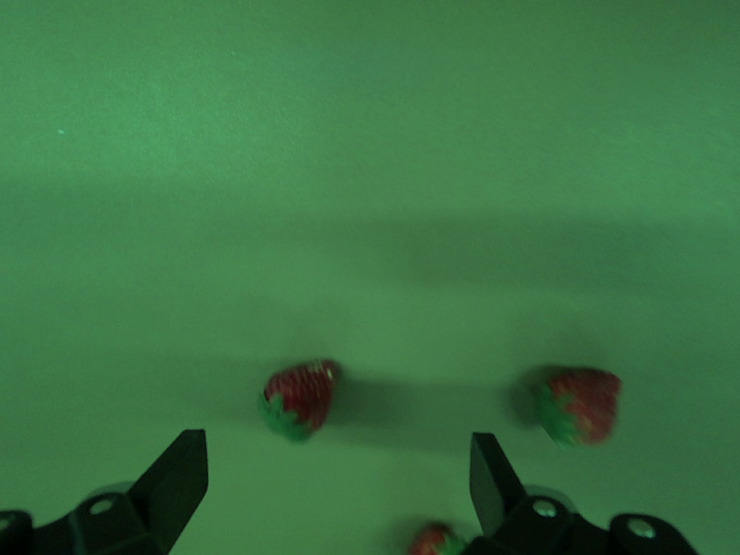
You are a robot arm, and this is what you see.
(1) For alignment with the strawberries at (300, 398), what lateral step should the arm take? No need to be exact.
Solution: 0.02 m to the left.
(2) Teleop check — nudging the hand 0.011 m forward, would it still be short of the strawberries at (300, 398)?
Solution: Yes.
